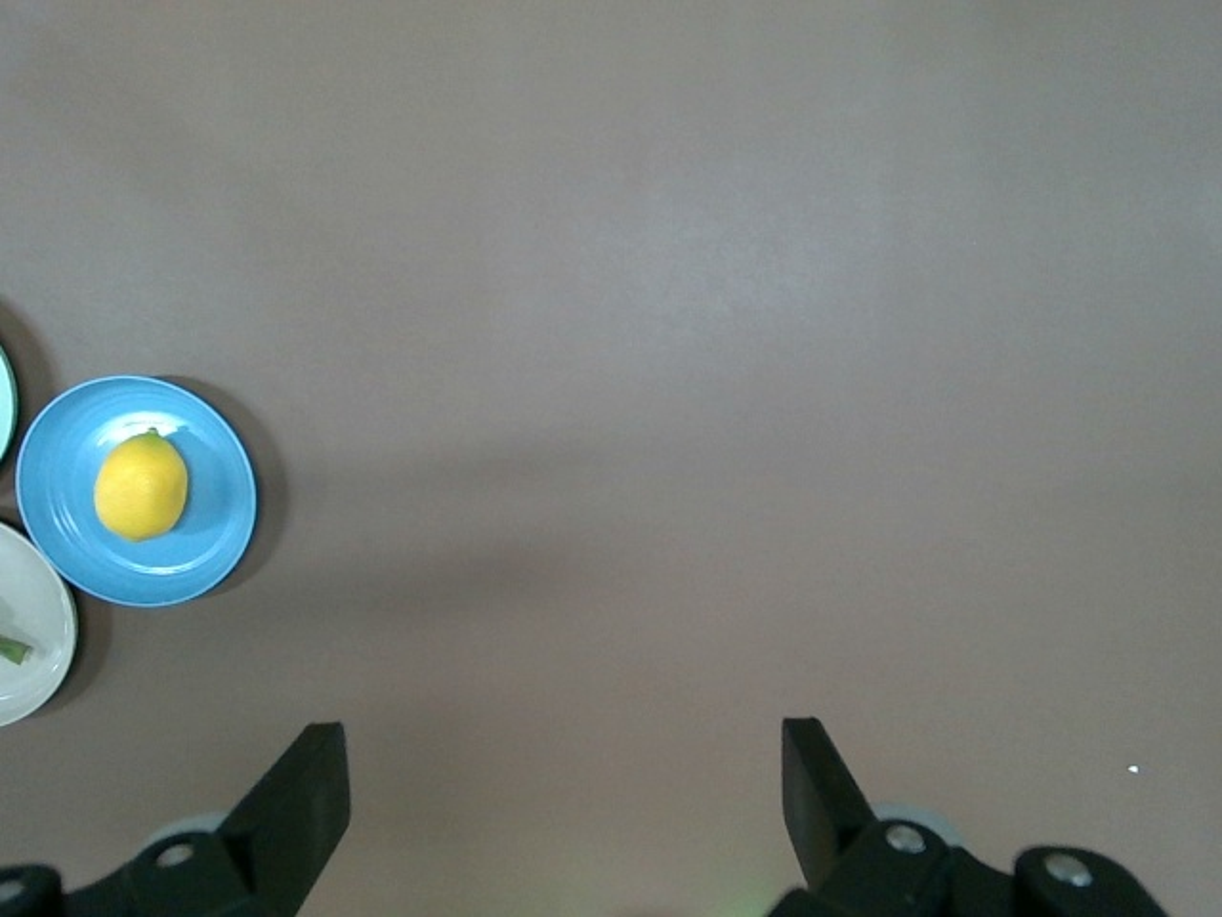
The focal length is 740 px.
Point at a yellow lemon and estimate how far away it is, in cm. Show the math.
Location: (144, 488)
Edge pixels: (119, 536), (167, 440)
Apparent span = √((167 - 119)² + (536 - 440)²) = 107 px
Physical span ≈ 8.4 cm
Depth = focal length · physical span / apparent span = 740 · 8.4 / 107 = 58.1 cm
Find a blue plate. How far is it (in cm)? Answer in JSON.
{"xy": [212, 545], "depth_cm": 63.8}
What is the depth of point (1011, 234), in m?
0.62
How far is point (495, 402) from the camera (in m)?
0.64
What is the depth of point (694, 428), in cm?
64.3
